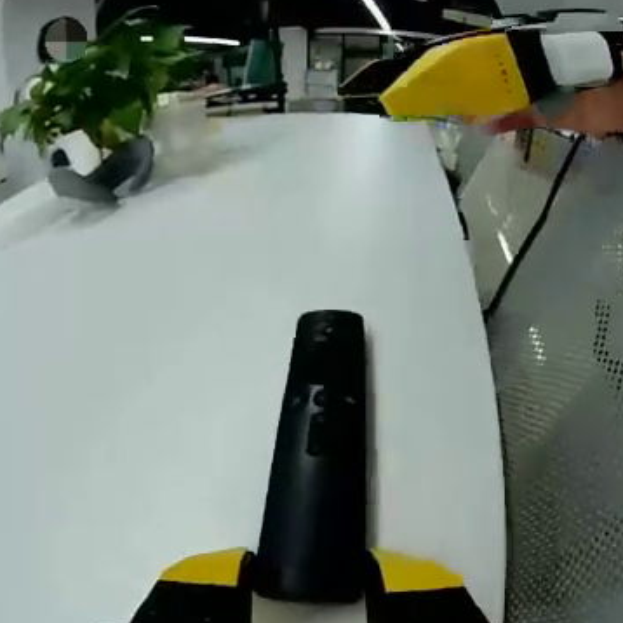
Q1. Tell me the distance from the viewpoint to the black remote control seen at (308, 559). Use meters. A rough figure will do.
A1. ~0.10 meters.

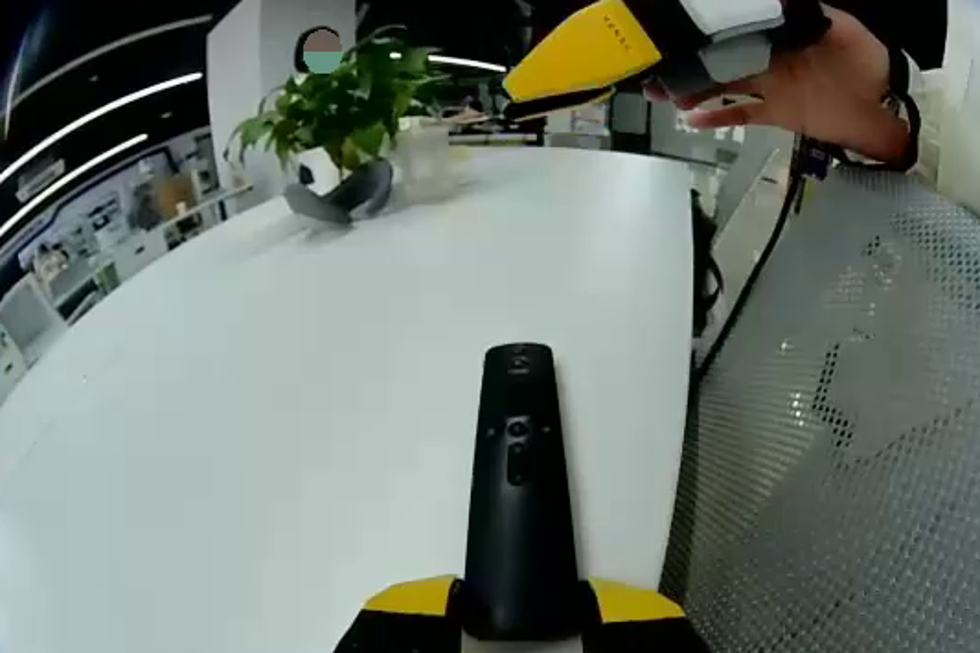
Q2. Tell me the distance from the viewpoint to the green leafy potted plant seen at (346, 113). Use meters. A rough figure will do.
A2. ~0.43 meters.

